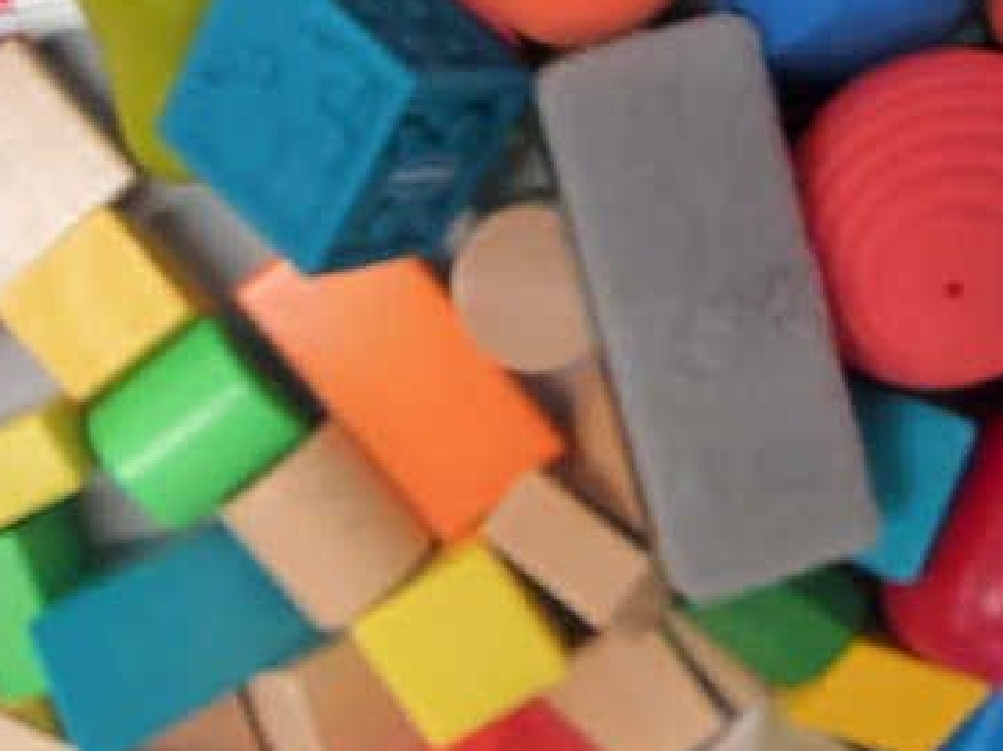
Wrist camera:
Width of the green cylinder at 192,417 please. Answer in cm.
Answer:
4.8 cm
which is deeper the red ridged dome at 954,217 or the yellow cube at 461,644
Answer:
the yellow cube
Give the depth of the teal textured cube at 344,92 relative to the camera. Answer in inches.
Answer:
12.1 in
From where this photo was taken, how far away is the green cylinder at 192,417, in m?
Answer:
0.371 m
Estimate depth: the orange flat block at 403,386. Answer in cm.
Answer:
38.5 cm
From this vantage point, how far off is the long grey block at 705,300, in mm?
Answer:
323 mm
